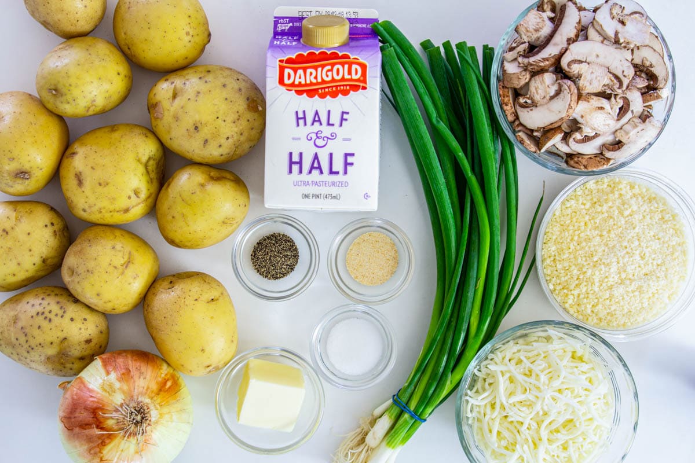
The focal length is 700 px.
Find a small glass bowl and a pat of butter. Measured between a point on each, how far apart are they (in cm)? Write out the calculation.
Small glass bowl: pixel (260, 434), depth ~ 48.3 cm
Pat of butter: pixel (270, 396), depth ~ 45.6 cm
Gap across the image ~ 3.4 cm
Depth gap = 48.3 - 45.6 = 2.7 cm
Distance = sqrt(gap across the image**2 + depth gap**2) = sqrt(3.4**2 + 2.7**2) = 4.3 cm
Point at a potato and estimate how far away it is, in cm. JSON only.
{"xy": [207, 114], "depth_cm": 43.5}
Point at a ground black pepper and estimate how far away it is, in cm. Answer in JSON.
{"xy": [274, 256], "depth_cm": 48.1}
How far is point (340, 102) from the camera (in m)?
0.43
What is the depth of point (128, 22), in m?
0.44
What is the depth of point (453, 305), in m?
0.46
